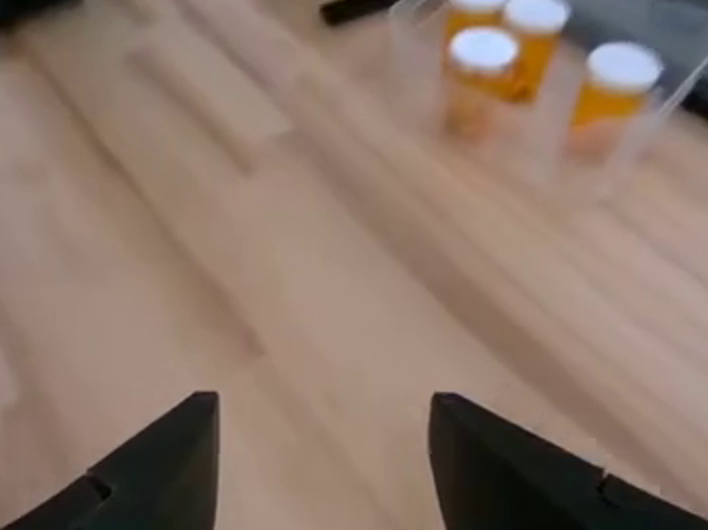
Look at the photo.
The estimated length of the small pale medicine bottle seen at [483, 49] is 3 inches.
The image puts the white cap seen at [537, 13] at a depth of 19 inches.
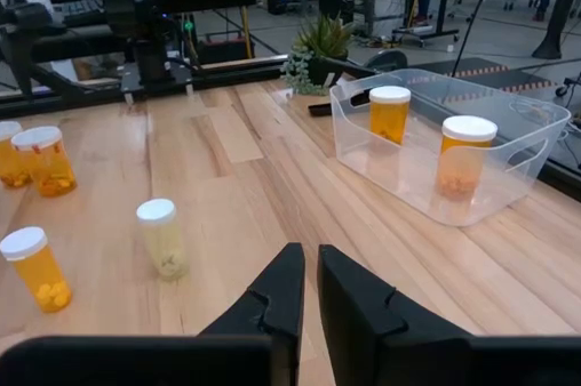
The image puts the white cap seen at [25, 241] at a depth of 10 inches.
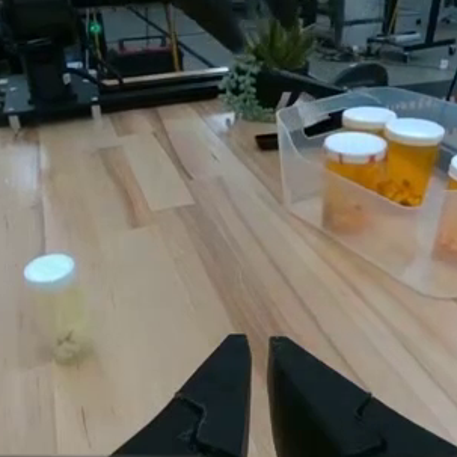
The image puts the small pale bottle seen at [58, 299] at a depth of 11 inches.
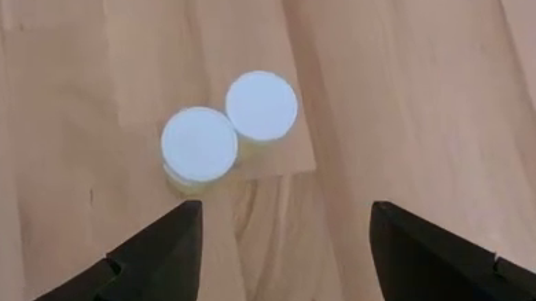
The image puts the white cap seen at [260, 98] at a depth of 6 inches.
